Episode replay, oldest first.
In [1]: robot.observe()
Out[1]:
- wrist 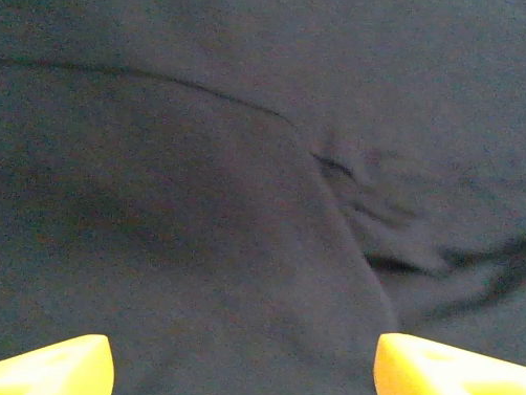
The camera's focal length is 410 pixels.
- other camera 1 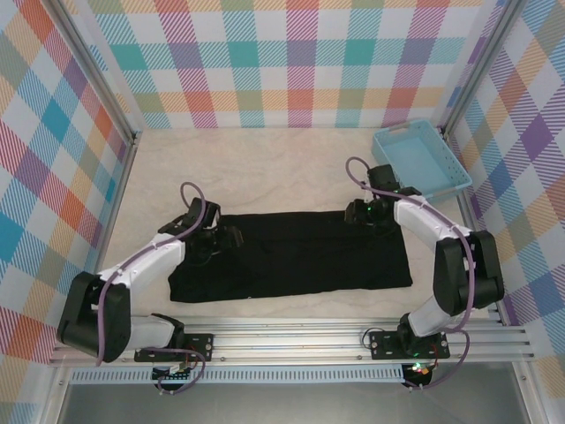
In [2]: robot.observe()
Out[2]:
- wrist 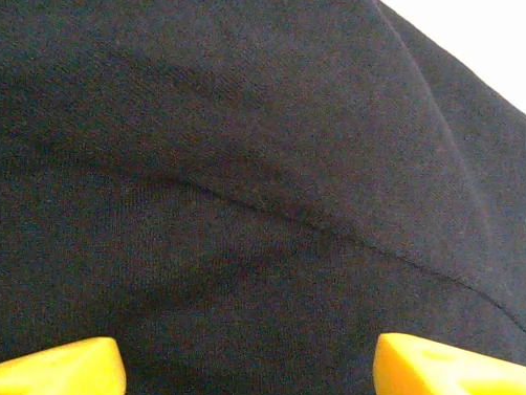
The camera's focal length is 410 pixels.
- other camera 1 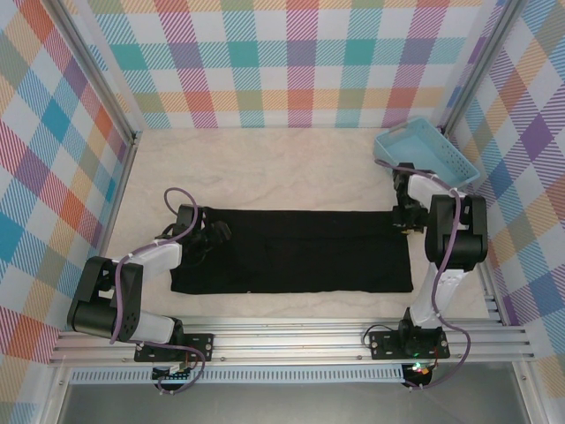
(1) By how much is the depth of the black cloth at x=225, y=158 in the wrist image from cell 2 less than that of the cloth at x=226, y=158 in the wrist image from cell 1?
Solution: 0.069m
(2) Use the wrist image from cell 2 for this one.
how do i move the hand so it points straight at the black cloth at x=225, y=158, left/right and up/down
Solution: left: 0.004m; up: 0.040m
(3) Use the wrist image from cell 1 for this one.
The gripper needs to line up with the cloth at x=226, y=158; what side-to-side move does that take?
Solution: left: 0.006m
